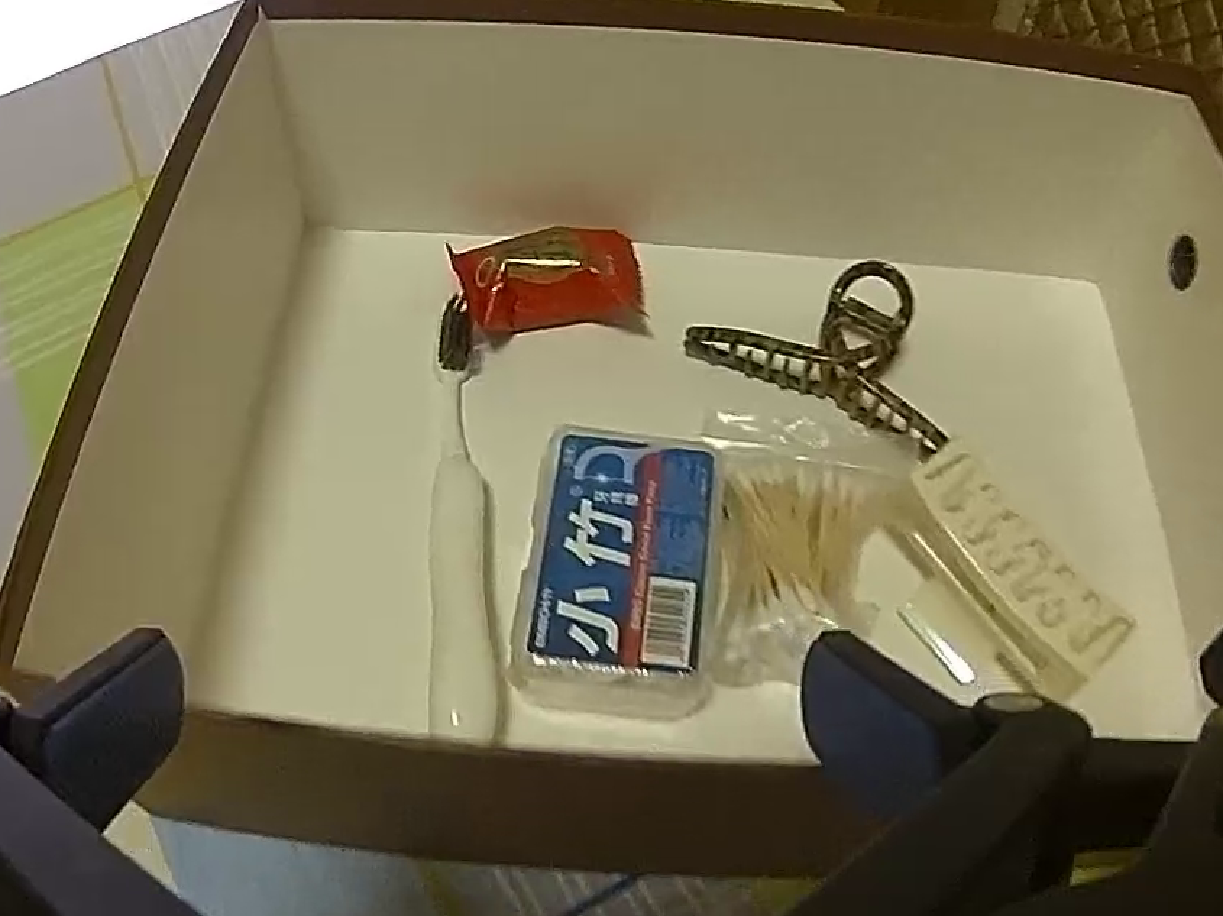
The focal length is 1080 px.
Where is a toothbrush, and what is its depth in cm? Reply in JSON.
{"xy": [466, 689], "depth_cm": 30.9}
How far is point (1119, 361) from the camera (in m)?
0.382
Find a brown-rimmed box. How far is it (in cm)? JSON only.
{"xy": [233, 486], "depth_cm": 35.7}
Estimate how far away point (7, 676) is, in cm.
20.0
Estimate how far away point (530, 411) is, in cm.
37.8
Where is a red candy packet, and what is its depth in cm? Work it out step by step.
Pixel: (547, 278)
Edges: (460, 288), (639, 271)
Apparent size = √((639 - 460)² + (288 - 271)²) = 180 px
Physical size ≈ 6.7 cm
Depth = focal length × physical size / apparent size = 1080 × 6.7 / 180 = 40.2 cm
